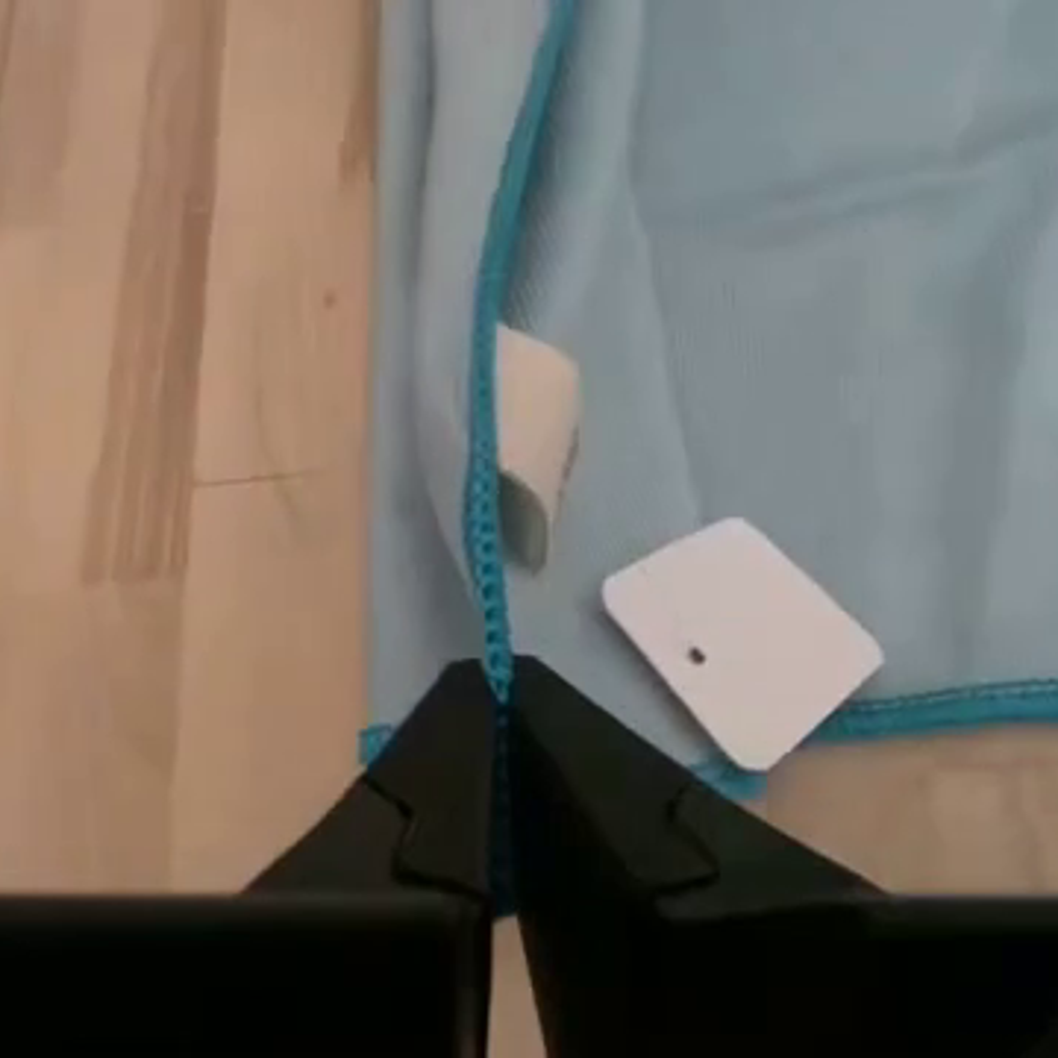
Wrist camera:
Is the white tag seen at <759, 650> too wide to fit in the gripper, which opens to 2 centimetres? yes
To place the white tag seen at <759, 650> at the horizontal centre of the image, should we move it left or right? left
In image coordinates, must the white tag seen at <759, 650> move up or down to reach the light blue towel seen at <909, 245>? up
